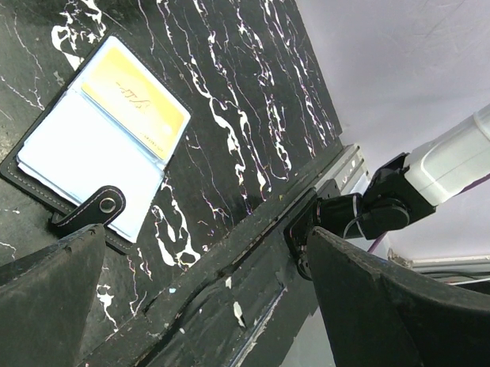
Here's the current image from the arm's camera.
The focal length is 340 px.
- If the image were cropped to keep only x >= width / 2, would the orange-gold credit card near (121, 86) be cut out?
(a) yes
(b) no
- (a)
- Is the horizontal gap from the card holder near (103, 206) to the right edge bigger than half the image width?
(a) yes
(b) no
- (a)
